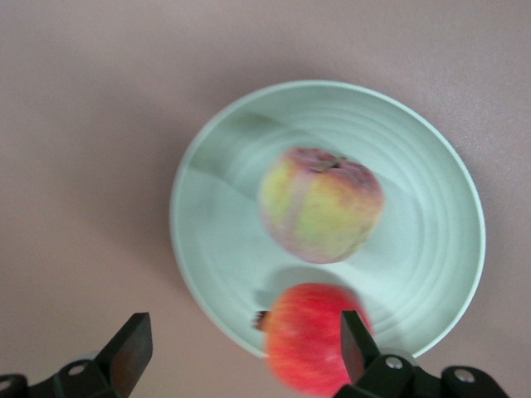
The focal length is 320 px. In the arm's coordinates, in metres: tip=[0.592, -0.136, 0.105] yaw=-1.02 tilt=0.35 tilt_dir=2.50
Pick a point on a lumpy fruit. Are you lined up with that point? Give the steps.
Lumpy fruit: pixel (319, 204)
Where the gripper would land: (294, 243)
Offset right in the image ≈ 0.029 m
Offset up in the image ≈ 0.054 m
Image right, in the arm's axes = (cos(yaw), sin(yaw)) = (cos(-1.02), sin(-1.02)) = (0.523, -0.852)
Image up, in the arm's axes = (-sin(yaw), cos(yaw)) = (0.852, 0.523)
Move = offset right × image right + offset up × image up = 0.029 × (0.523, -0.852) + 0.054 × (0.852, 0.523) = (0.061, 0.004) m
New position = tip + move = (0.592, -0.136) + (0.061, 0.004) = (0.653, -0.132) m
Distance to move = √(0.061² + 0.004²) = 0.061 m
Lined up (within 0.02 m)? 0.061 ≥ 0.02, so no
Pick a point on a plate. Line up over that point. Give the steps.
Plate: pixel (216, 232)
Where the gripper would land: (294, 243)
Offset right in the image ≈ -0.067 m
Offset up in the image ≈ 0.005 m
Image right, in the arm's axes = (cos(yaw), sin(yaw)) = (cos(-1.02), sin(-1.02)) = (0.523, -0.852)
Image up, in the arm's axes = (-sin(yaw), cos(yaw)) = (0.852, 0.523)
Move = offset right × image right + offset up × image up = -0.067 × (0.523, -0.852) + 0.005 × (0.852, 0.523) = (-0.031, 0.060) m
New position = tip + move = (0.592, -0.136) + (-0.031, 0.060) = (0.561, -0.076) m
Distance to move = √((-0.031)² + 0.060²) = 0.068 m
Already lined up (within 0.02 m)? 0.068 ≥ 0.02, so no
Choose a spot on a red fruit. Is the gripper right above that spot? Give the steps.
Red fruit: pixel (308, 339)
Where the gripper would land: (294, 243)
Offset right in the image ≈ 0.025 m
Offset up in the image ≈ -0.035 m
Image right, in the arm's axes = (cos(yaw), sin(yaw)) = (cos(-1.02), sin(-1.02)) = (0.523, -0.852)
Image up, in the arm's axes = (-sin(yaw), cos(yaw)) = (0.852, 0.523)
Move = offset right × image right + offset up × image up = 0.025 × (0.523, -0.852) + (-0.035) × (0.852, 0.523) = (-0.017, -0.040) m
New position = tip + move = (0.592, -0.136) + (-0.017, -0.040) = (0.575, -0.176) m
Distance to move = √((-0.017)² + (-0.040)²) = 0.043 m
Lined up (within 0.02 m)? 0.043 ≥ 0.02, so no
